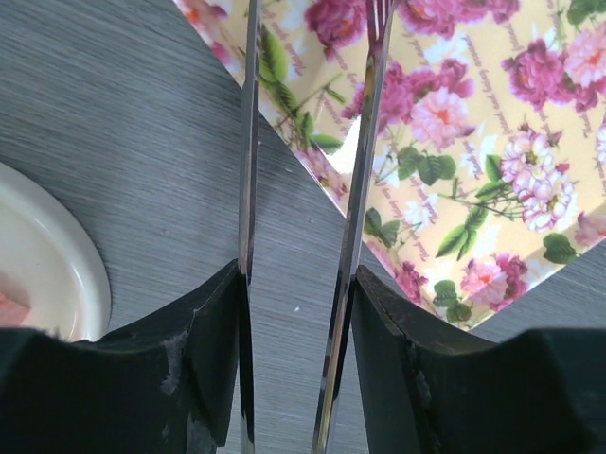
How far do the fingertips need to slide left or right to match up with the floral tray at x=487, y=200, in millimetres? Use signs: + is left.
-113

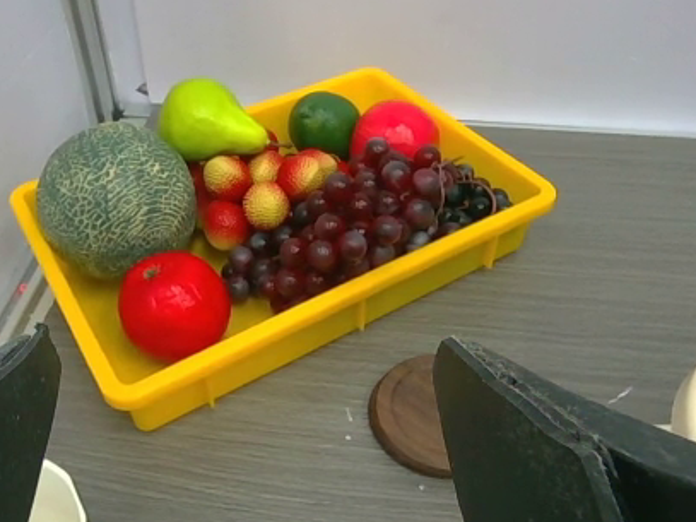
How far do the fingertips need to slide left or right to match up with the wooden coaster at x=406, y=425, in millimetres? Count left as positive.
-94

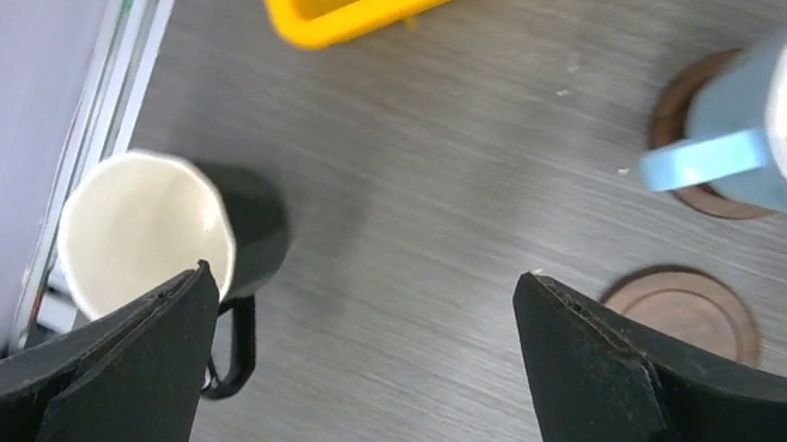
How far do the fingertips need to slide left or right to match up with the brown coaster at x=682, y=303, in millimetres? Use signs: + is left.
-169

